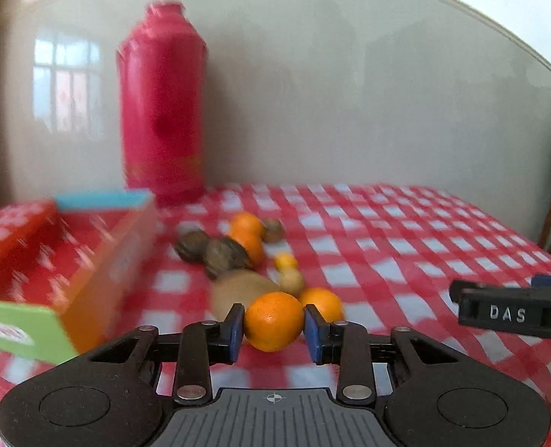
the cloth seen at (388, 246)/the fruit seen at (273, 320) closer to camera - the fruit
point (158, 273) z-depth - 265 mm
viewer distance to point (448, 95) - 548 mm
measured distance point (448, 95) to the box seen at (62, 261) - 820 mm
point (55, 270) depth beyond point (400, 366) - 173 mm
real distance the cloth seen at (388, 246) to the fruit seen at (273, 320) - 251 mm
